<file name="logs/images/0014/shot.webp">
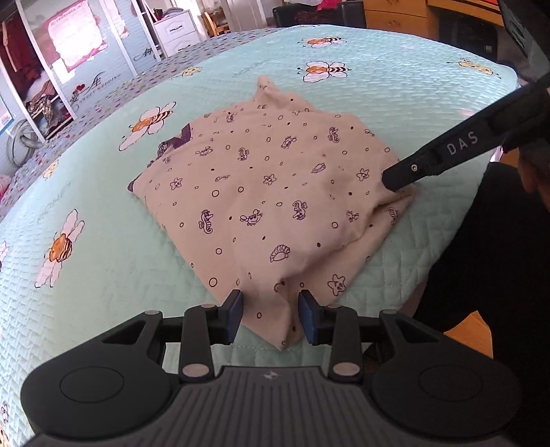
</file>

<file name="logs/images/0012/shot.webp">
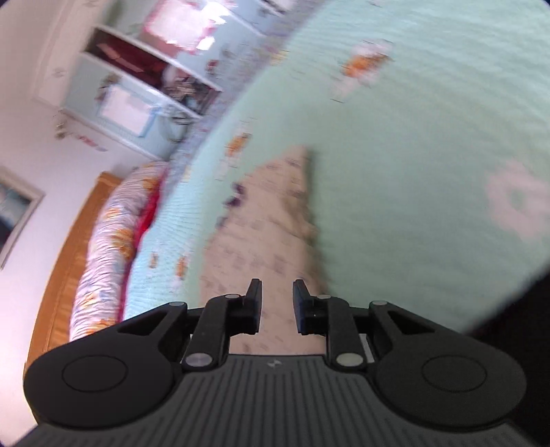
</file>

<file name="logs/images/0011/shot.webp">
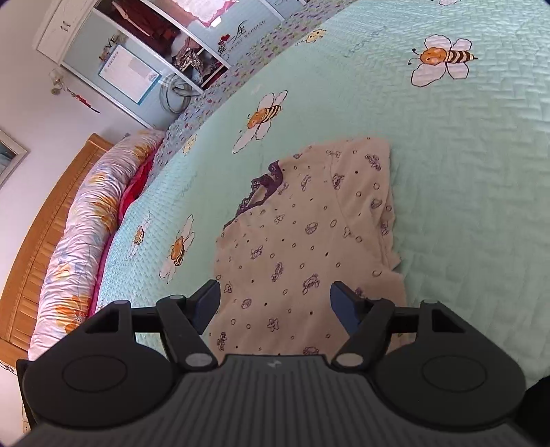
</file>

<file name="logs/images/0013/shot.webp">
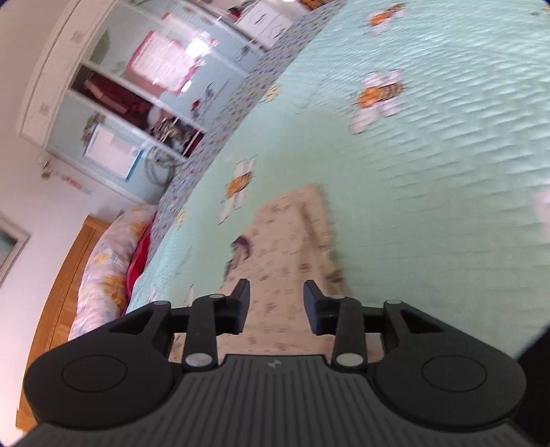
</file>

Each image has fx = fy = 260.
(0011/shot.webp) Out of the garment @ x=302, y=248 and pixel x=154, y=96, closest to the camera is the garment @ x=302, y=248.
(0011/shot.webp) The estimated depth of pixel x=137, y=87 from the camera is 1994 millimetres.
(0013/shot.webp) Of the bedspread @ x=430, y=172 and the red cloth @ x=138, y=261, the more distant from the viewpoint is the red cloth.
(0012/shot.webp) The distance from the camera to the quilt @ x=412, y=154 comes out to 193 millimetres.
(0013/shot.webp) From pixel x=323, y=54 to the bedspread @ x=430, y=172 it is 565 millimetres.
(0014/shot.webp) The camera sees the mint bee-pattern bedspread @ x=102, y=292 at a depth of 215 millimetres.
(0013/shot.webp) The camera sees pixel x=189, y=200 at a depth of 953 millimetres.
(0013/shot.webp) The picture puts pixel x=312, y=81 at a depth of 545 millimetres.
